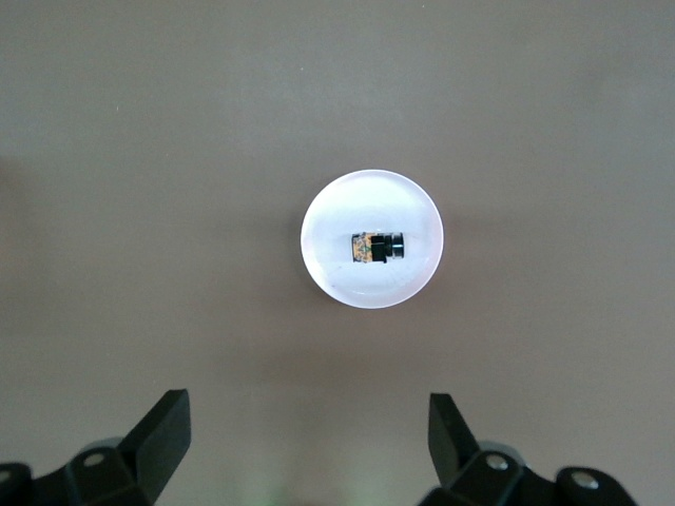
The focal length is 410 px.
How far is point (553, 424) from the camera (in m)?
0.597
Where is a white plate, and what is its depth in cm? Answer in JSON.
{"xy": [364, 200], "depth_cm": 52.9}
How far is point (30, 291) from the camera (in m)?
0.579
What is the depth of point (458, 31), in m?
0.482
